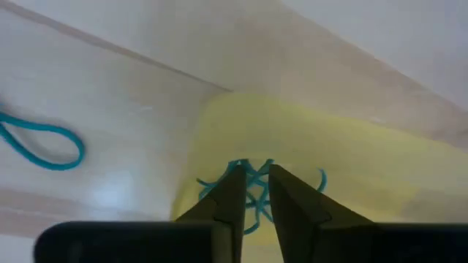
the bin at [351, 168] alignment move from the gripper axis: Right by 7 cm and down by 2 cm.
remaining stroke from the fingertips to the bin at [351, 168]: 4 cm.
